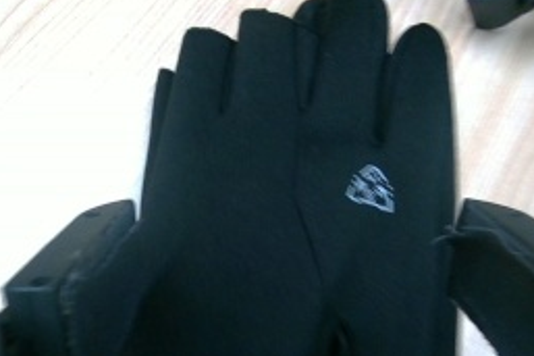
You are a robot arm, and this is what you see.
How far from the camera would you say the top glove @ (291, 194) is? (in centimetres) From the viewpoint of this photo, the top glove @ (291, 194) is 15.4 centimetres away.
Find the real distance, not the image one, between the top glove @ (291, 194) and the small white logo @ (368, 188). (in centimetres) The vector from the top glove @ (291, 194) to the small white logo @ (368, 188) has a length of 2.8 centimetres.
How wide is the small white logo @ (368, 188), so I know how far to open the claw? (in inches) To fit around the small white logo @ (368, 188), the fingers should spread 0.6 inches.
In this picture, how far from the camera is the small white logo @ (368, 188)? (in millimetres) The small white logo @ (368, 188) has a depth from the camera of 159 millimetres.
